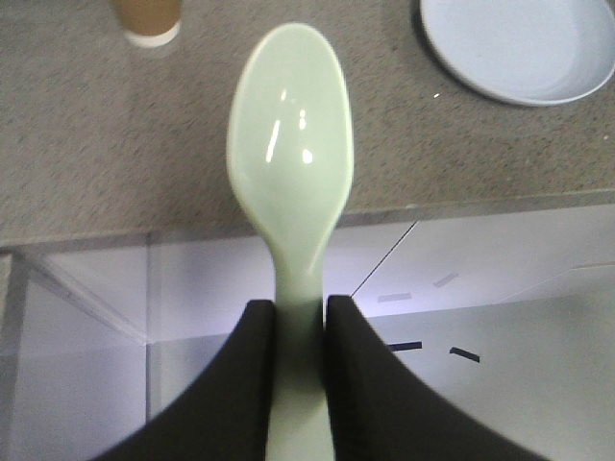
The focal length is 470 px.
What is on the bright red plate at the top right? The plate at the top right is white or pale grey, not red, and nothing can be seen on it.
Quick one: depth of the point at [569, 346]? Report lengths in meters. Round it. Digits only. 1.22
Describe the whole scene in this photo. The camera looks down at a brown speckled countertop with a pale round dish near its right end and part of a tan, cup-like object at the top left. Below the counter's edge are pale, glossy surfaces with small dots of reflected light. Dark gripper fingers reach in from the bottom, and a light green utensil stands out in the middle.
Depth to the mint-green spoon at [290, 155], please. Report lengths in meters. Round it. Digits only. 0.13
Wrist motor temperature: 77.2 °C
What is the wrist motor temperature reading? 77.2 °C
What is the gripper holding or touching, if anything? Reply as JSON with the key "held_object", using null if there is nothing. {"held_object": "light green spoon"}
